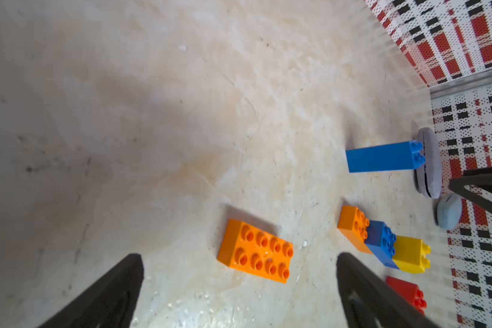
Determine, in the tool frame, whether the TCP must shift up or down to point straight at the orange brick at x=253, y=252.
down
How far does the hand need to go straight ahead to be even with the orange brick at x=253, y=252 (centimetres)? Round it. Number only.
5
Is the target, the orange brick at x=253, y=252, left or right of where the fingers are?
right
